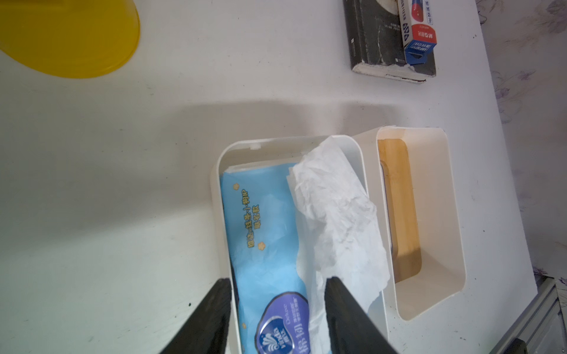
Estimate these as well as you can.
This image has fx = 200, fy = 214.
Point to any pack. column 263, row 229
